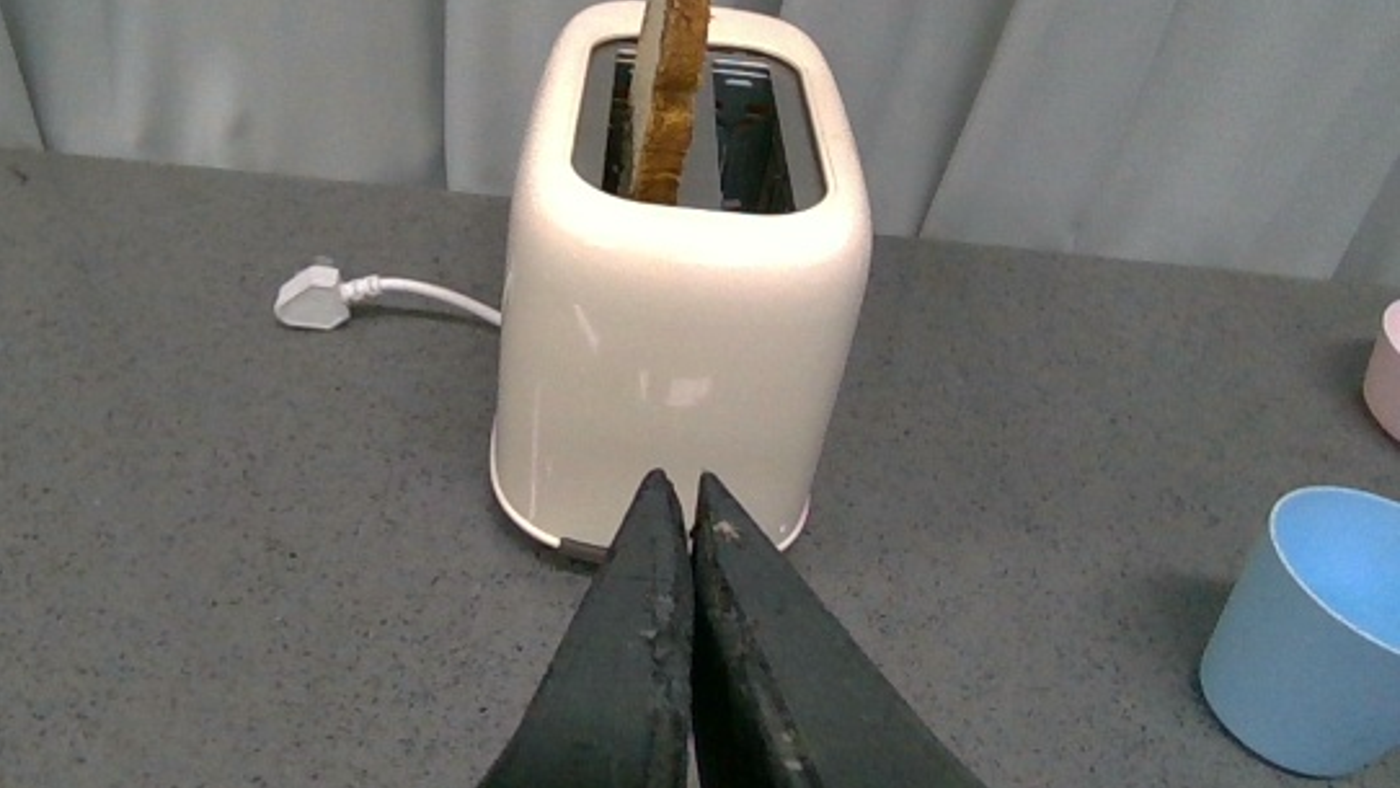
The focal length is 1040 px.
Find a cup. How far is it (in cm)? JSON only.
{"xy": [1300, 673], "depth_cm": 34.6}
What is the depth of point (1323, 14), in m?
0.55
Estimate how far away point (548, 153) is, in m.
0.36
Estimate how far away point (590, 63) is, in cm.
43.0
